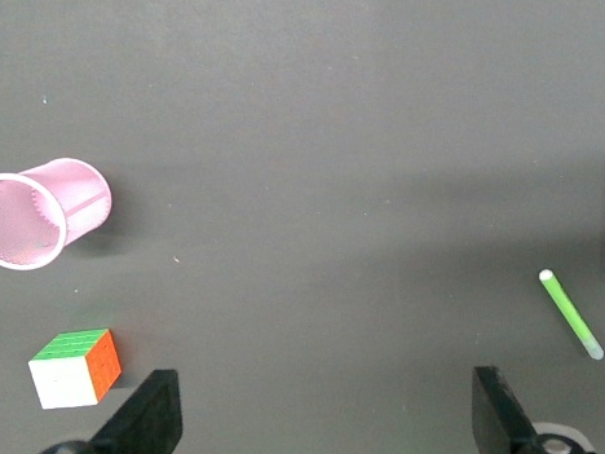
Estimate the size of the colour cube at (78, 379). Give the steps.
Real size ≈ 8.5 cm
Opposite edges: (66, 333), (86, 406)
Apparent size = √((86 − 66)² + (406 − 333)²) = 76 px
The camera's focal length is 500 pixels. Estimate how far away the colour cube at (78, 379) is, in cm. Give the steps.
Depth = focal length × real size / apparent size = 500 × 8.5 / 76 = 55.9 cm
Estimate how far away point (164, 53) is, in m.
0.493
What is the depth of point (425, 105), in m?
0.509
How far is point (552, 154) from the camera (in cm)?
52.5
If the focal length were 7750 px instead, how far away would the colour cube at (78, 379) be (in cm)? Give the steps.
Depth = focal length × real size / apparent size = 7750 × 8.5 / 76 = 866.8 cm
